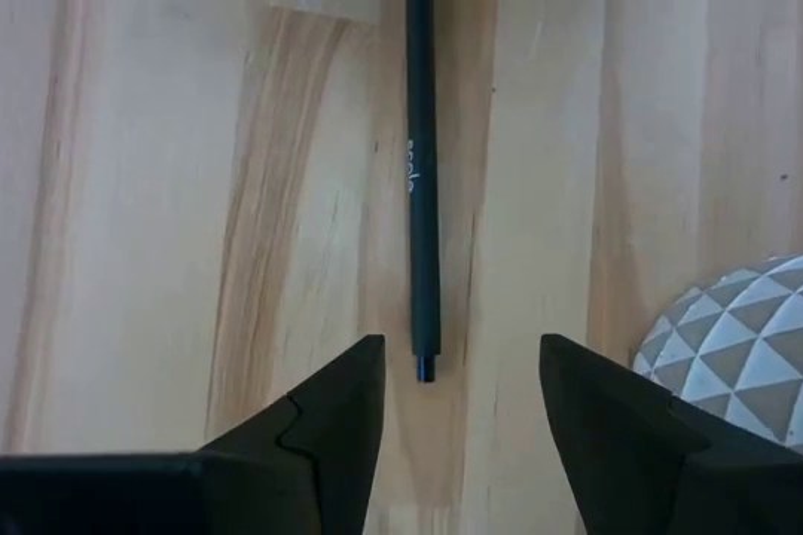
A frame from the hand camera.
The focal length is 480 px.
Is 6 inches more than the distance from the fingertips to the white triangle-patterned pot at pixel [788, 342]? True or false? True.
